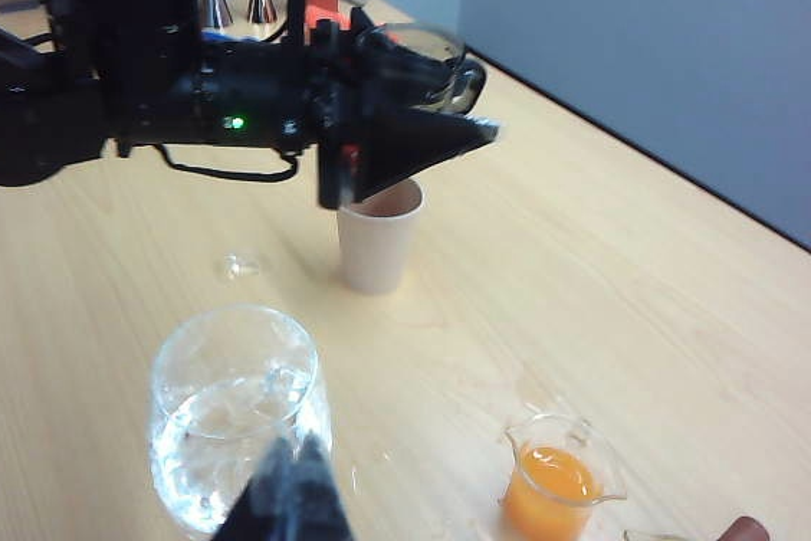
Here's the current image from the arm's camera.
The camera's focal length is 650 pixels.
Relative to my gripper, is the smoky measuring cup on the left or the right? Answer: Right.
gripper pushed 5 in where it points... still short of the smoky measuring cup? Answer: Yep.
